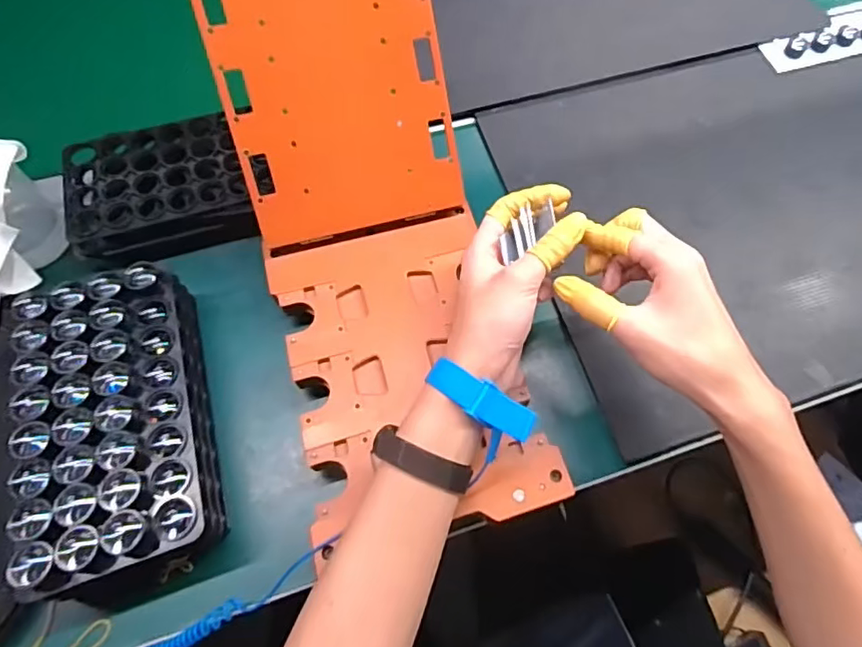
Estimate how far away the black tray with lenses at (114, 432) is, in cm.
38.9
